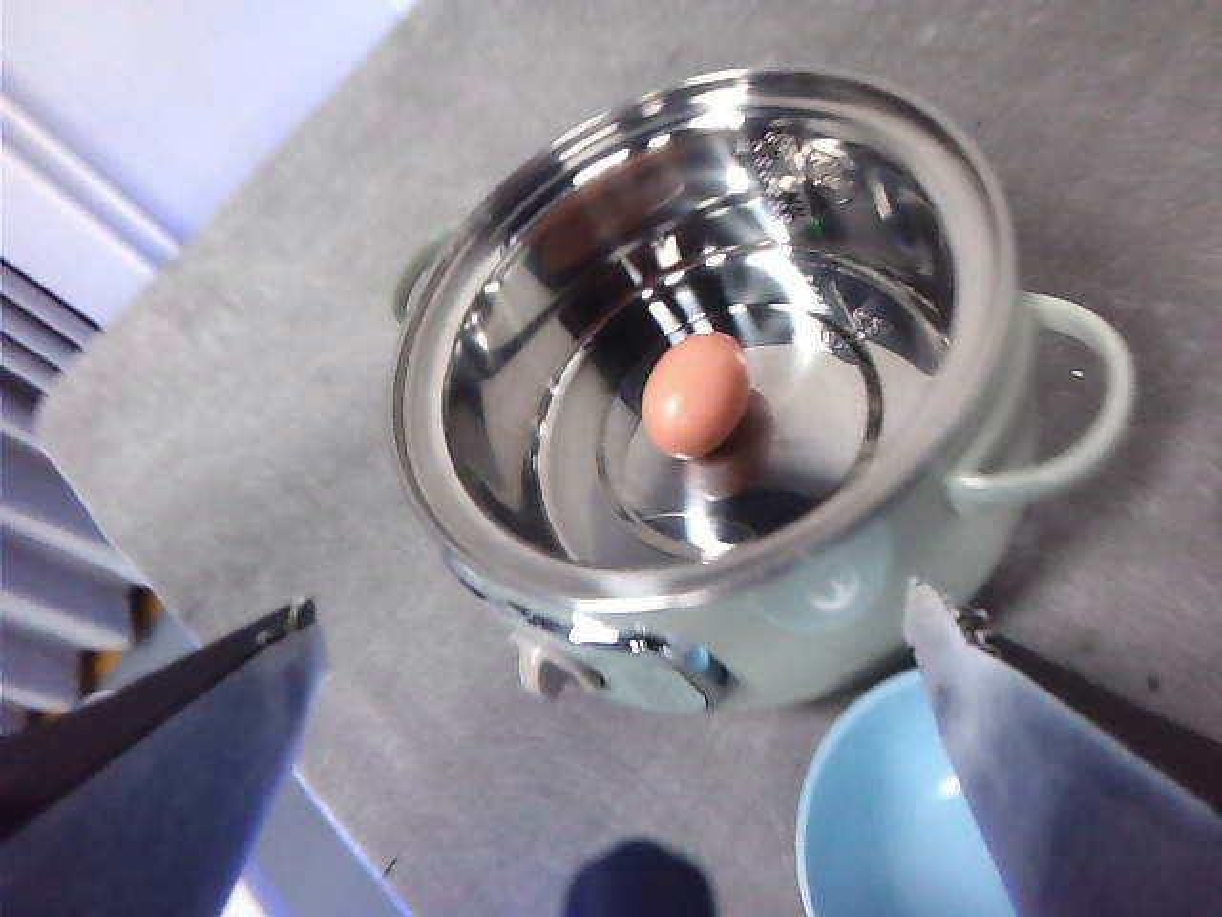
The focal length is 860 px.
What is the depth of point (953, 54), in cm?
50.1
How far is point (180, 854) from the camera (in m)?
0.093
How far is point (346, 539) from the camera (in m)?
0.506
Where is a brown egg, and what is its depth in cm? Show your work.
Position in the image: (697, 390)
Opposite edges: (695, 335), (695, 457)
Size in pixels = 457 - 335 = 122 px
Physical size ≈ 5.2 cm
Depth = focal length · physical size / size in pixels = 860 · 5.2 / 122 = 36.7 cm
